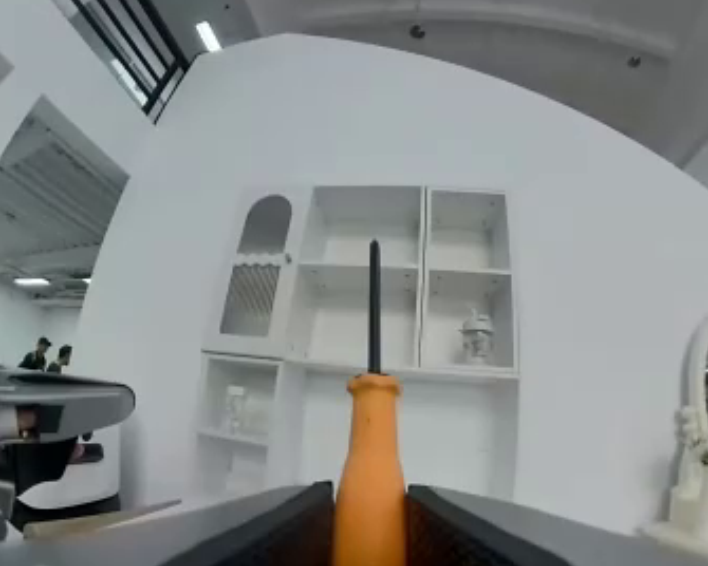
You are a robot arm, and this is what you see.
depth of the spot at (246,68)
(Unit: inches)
78.7
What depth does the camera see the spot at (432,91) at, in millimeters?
1588
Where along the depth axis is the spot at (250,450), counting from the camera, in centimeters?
103.5
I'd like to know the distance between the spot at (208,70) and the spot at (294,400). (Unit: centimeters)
243.7
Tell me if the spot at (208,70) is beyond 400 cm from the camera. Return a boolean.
False
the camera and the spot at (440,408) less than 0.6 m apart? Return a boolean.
False
